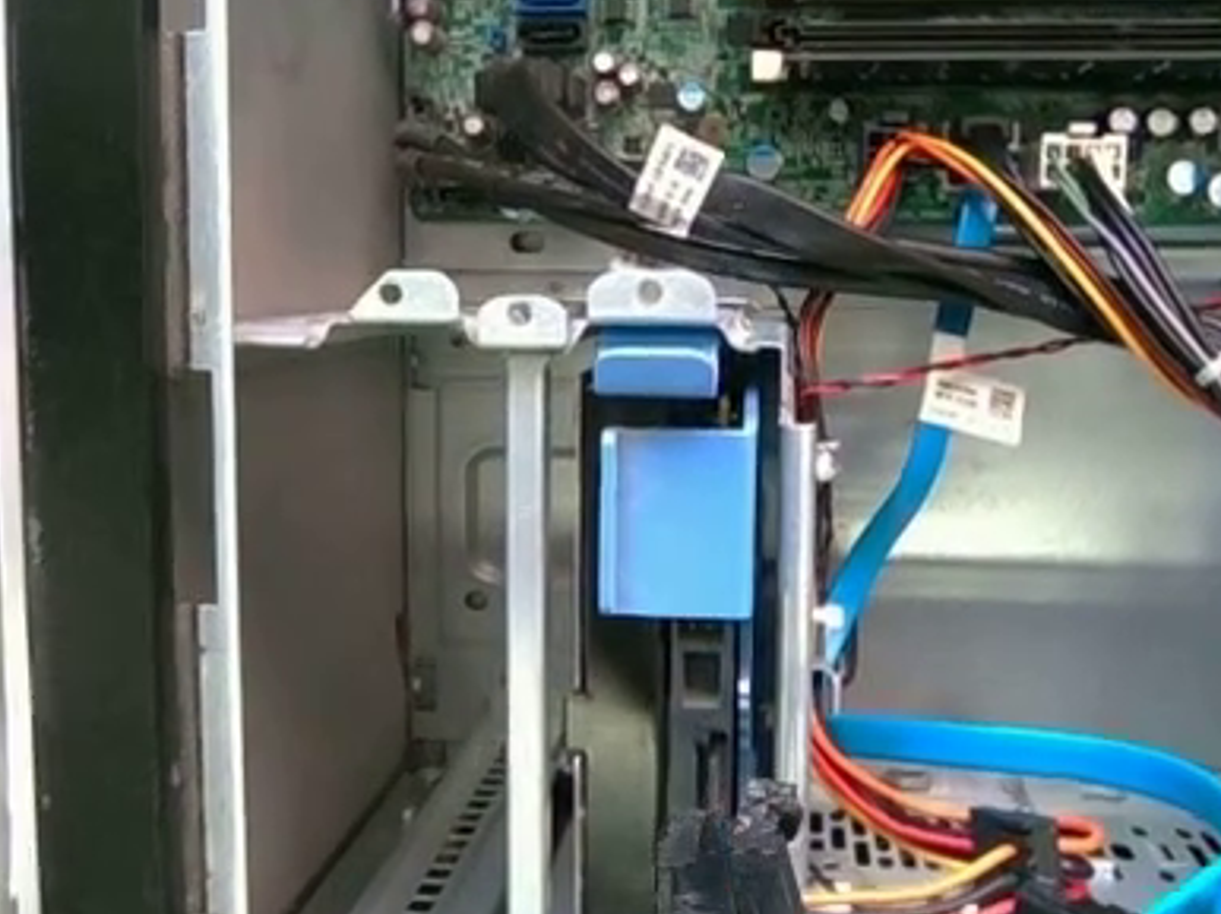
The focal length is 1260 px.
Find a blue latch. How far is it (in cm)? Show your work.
Location: (681, 488)
Endpoints: (676, 617), (680, 427)
Span in pixels = √((680 - 676)² + (617 - 427)²) = 190 px
True span ≈ 2.6 cm
Depth = focal length × true span / span in pixels = 1260 × 2.6 / 190 = 17.2 cm
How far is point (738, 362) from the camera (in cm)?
18.0
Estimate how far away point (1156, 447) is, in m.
0.319
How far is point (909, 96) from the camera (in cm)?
29.5
